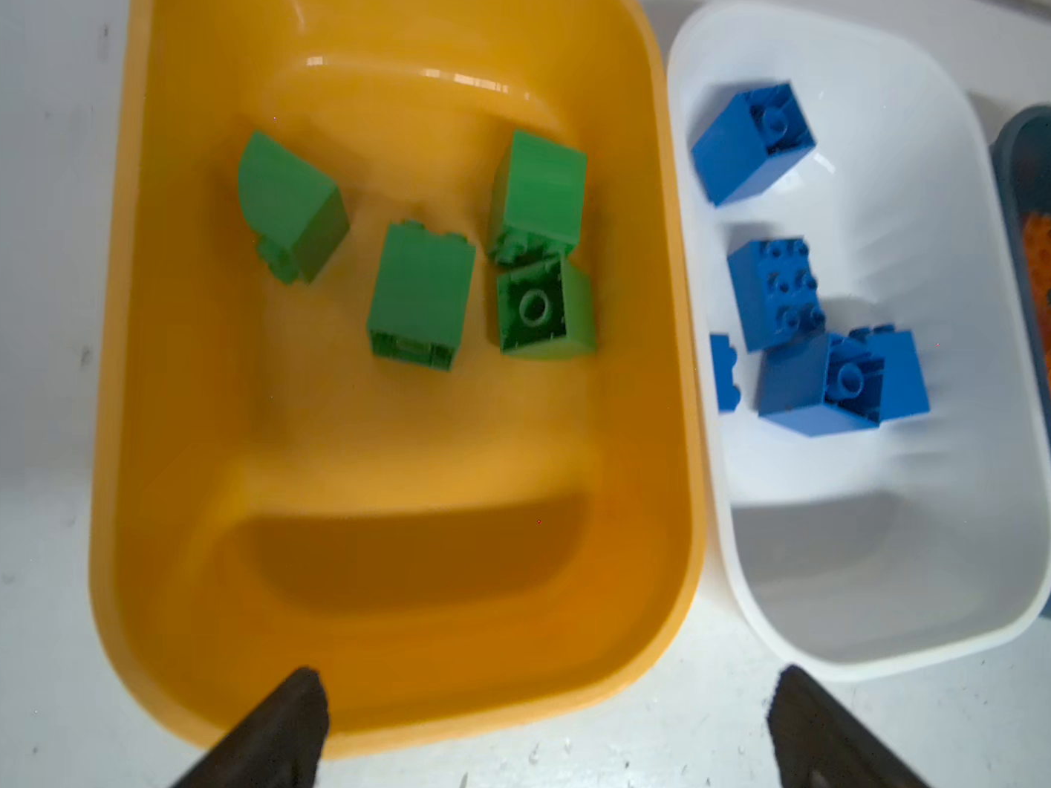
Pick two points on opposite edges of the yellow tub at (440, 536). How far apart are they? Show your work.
True size ≈ 16.4 cm
Edge pixels: (102, 361), (693, 361)
Size in the image = 693 − 102 = 591 px
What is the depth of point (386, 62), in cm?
21.3
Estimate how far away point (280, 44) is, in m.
0.195
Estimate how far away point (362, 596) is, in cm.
18.7
